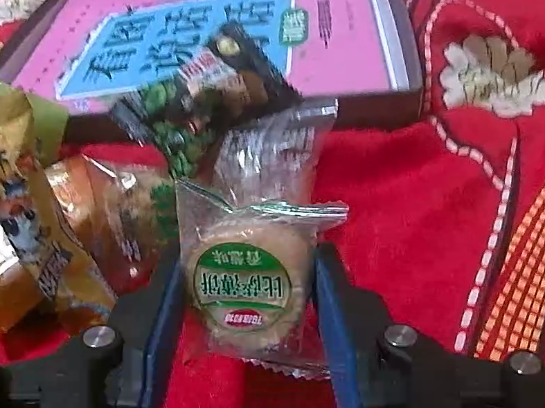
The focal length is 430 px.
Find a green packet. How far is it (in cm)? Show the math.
Position in the image: (227, 84)
Endpoints: (147, 144), (267, 59)
Span in the image = sqrt((267 - 147)^2 + (144 - 59)^2) = 147 px
Real span: about 6.2 cm
Distance from the camera = focal length * real span / span in the image = 430 * 6.2 / 147 = 18.1 cm
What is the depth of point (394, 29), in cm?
24.7
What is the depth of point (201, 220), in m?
0.117
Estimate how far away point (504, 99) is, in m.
0.212
